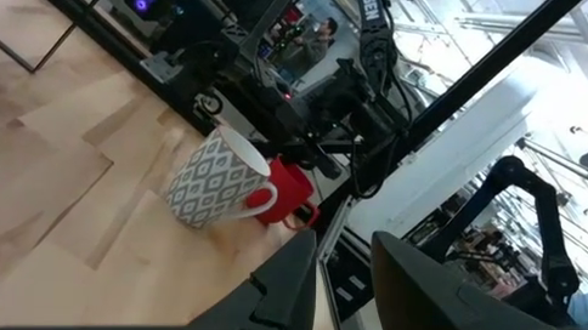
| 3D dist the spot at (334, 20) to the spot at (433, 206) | 1.96 m |
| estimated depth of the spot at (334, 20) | 3.68 m |
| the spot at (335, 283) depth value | 0.79 m |
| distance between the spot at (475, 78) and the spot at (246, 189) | 0.47 m |
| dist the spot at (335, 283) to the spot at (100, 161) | 0.54 m |
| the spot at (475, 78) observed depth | 0.66 m |
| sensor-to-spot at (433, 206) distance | 3.57 m |
